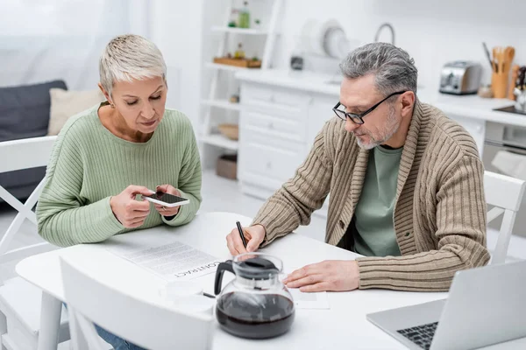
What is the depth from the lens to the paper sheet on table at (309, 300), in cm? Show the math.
Opposite edges: (292, 298), (328, 300)
Actual span across the view ≈ 8.1 cm
Span in the image = √((328 - 292)² + (300 - 298)²) = 36 px
Focal length ≈ 670 px
Depth = focal length × actual span / span in the image = 670 × 8.1 / 36 = 150.8 cm
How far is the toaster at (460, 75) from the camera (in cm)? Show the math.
Opposite edges: (439, 77), (481, 77)
Actual span across the view ≈ 24.1 cm
Span in the image = 481 - 439 = 42 px
Depth = focal length × actual span / span in the image = 670 × 24.1 / 42 = 384.5 cm
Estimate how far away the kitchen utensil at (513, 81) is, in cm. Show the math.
Opposite edges: (516, 64), (510, 99)
Actual span across the view ≈ 20.5 cm
Span in the image = √((516 - 510)² + (99 - 64)²) = 36 px
Depth = focal length × actual span / span in the image = 670 × 20.5 / 36 = 381.5 cm
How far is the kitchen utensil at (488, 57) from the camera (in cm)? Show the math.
Opposite edges: (482, 42), (493, 68)
Actual span across the view ≈ 16.7 cm
Span in the image = √((493 - 482)² + (68 - 42)²) = 28 px
Depth = focal length × actual span / span in the image = 670 × 16.7 / 28 = 399.6 cm
